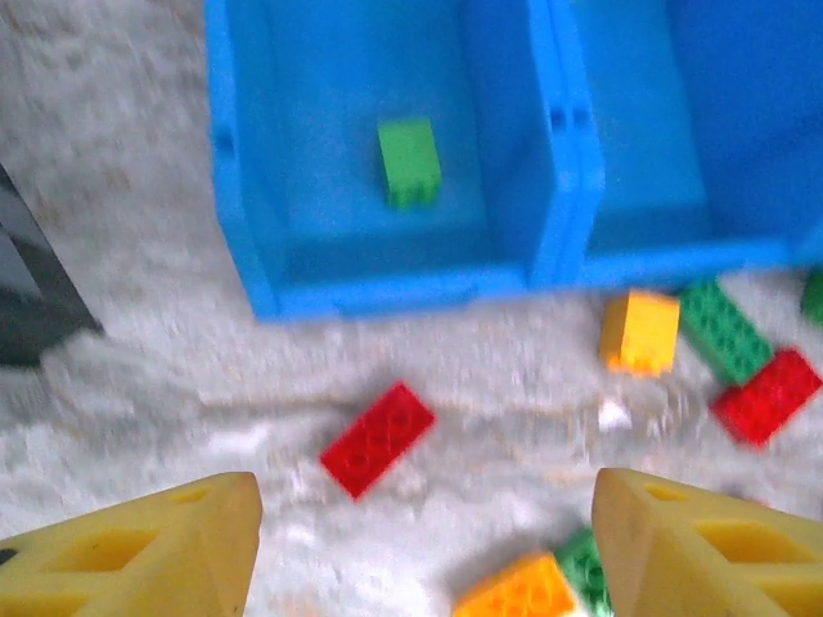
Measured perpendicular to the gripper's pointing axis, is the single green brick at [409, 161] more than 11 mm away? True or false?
true
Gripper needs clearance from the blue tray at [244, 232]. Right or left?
right
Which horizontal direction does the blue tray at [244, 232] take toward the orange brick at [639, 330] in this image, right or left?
right
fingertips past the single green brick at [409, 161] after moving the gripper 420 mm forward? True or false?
true
